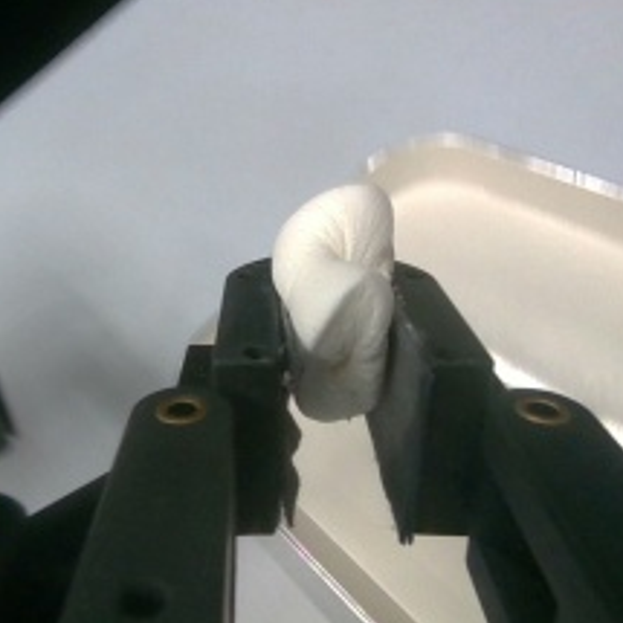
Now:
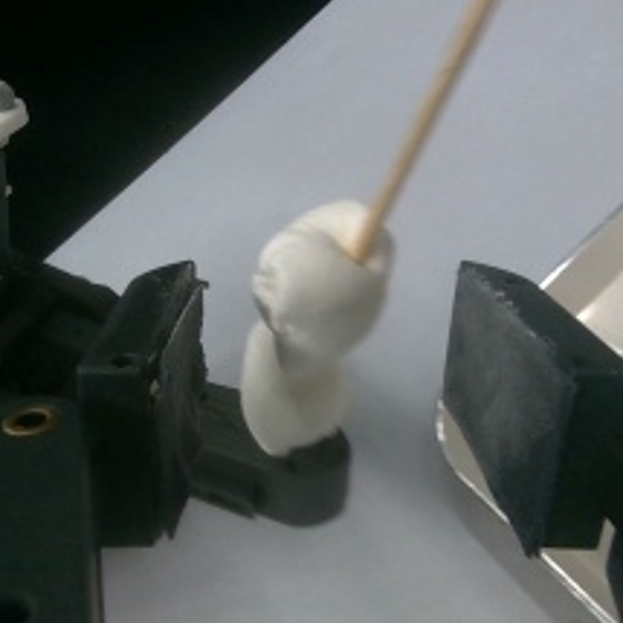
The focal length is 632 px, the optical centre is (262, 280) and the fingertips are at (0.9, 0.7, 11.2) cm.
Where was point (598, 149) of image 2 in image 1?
[339, 139]
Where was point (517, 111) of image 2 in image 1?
[283, 106]
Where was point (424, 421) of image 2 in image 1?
[164, 373]
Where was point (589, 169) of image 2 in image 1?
[331, 157]
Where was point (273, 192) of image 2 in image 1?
[76, 173]
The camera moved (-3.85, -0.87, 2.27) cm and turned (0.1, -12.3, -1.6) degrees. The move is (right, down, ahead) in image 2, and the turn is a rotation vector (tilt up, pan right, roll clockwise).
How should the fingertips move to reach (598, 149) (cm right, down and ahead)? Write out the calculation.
Same point in image 1: (339, 139)
Lens distortion: small
Without the rotation = (339, 139) rotated by (-0.1, 12.3, 1.6) degrees = (487, 137)
Shift in x = 487 - 598 = -111 px
Pixels from centre = 487 - 262 = 225 px
Depth = (focal length · move right - pixels from centre · move ahead) / shift = (632 · (-3.85) - 225 · 2.27) / (-111) = (-2433.2 - 510.75) / (-111) = -2943.95 / (-111) = 26.5 cm
Right of the camera ≈ 14.2 cm
Down from the camera ≈ -5.6 cm
Offset = (right, down, depth) - fingertips = (14.2, -5.6, 26.5) - (0.9, 0.7, 11.2) = (13.3, -6.3, 15.3) cm
Would closing now pinch that exact spot? no
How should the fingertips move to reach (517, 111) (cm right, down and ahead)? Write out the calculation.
Same point in image 1: (283, 106)
Lens distortion: small
Without the rotation = (283, 106) rotated by (-0.1, 12.3, 1.6) degrees = (427, 104)
Shift in x = 427 - 517 = -90 px
Pixels from centre = 427 - 262 = 165 px
Depth = (focal length · move right - pixels from centre · move ahead) / shift = (632 · (-3.85) - 165 · 2.27) / (-90) = (-2433.2 - 374.55) / (-90) = -2807.75 / (-90) = 31.2 cm
Right of the camera = (x - centre x) · depth / focal length = (517 - 262) · 31.2 / 632 = 12.6 cm
Down from the camera = (y - centre y) · depth / focal length = (111 - 280) · 31.2 / 632 = -8.3 cm
Offset = (right, down, depth) - fingertips = (12.6, -8.3, 31.2) - (0.9, 0.7, 11.2) = (11.7, -9.0, 20.0) cm
Would closing now pinch that exact spot? no
